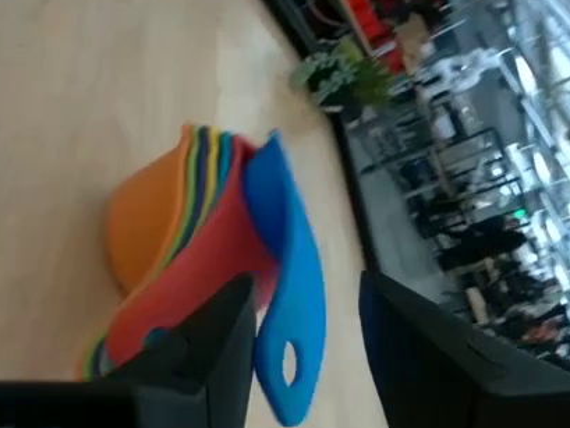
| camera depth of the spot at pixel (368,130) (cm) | 399.9 |
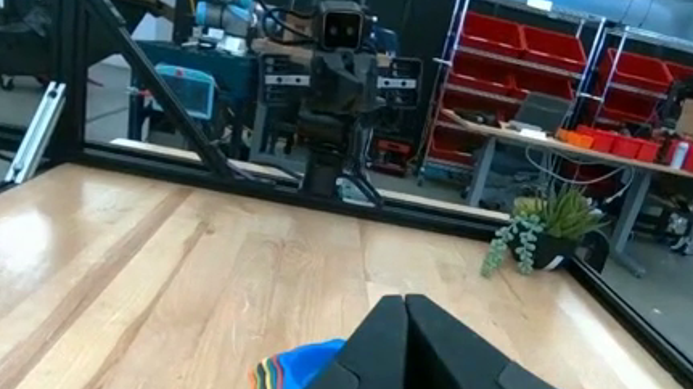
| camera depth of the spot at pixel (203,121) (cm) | 264.8 |
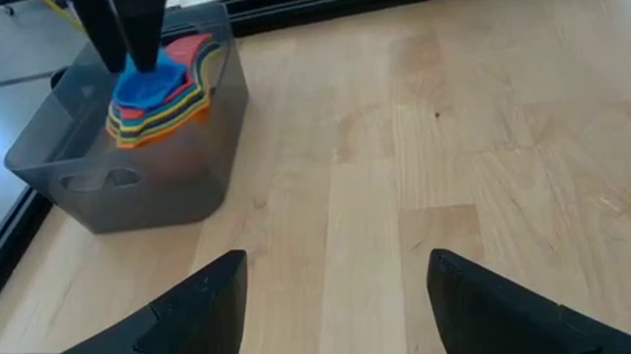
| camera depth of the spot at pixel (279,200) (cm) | 31.5 |
